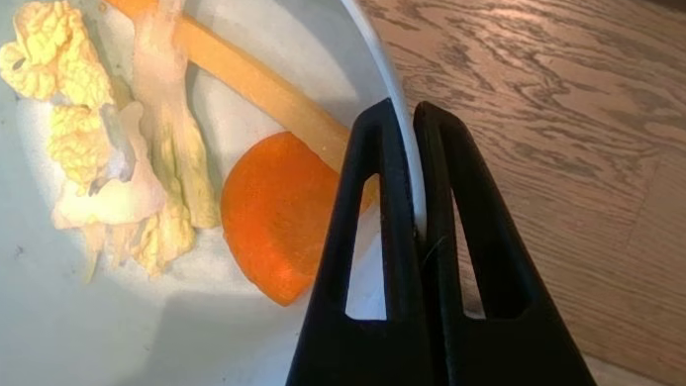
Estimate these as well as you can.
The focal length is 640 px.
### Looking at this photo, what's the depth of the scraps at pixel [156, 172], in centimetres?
16.1

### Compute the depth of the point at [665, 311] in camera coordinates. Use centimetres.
78.8

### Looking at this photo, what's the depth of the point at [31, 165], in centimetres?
16.6

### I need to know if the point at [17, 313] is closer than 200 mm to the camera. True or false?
True

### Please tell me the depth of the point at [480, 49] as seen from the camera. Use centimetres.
77.2

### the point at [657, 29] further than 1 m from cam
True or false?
False

